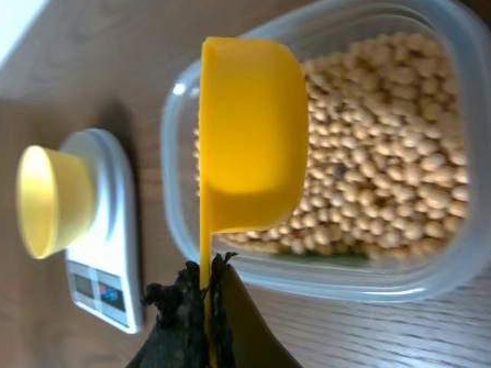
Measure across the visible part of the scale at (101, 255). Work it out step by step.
Physical size ≈ 21.7 cm
Edges: (94, 128), (105, 319)
Size in pixels = √((105 - 94)² + (319 - 128)²) = 191 px
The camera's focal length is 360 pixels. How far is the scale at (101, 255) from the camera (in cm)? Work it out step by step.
Distance = focal length × physical size / size in pixels = 360 × 21.7 / 191 = 40.9 cm
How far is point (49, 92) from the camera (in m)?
0.583
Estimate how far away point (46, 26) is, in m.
0.597
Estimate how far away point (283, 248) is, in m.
0.173
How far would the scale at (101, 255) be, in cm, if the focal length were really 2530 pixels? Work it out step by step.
Distance = focal length × physical size / size in pixels = 2530 × 21.7 / 191 = 287.4 cm
